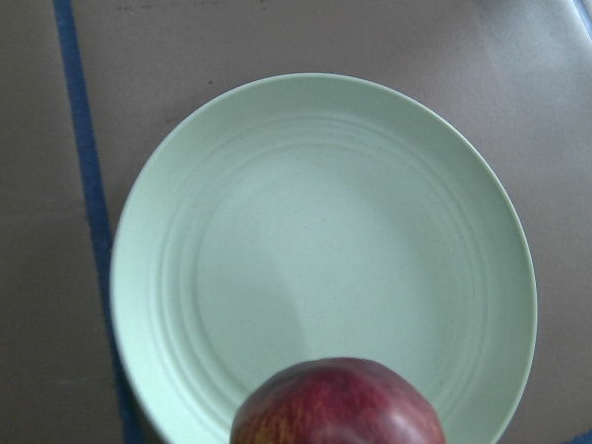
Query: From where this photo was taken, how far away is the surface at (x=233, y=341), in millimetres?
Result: 235mm.
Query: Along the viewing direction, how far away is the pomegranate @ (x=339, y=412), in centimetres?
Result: 12.1cm.
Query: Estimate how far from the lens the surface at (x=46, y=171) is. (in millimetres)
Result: 248mm.
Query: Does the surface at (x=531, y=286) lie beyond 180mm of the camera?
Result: Yes.
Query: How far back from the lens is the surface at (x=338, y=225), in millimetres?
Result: 269mm.
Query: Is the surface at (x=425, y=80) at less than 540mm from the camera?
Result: Yes.
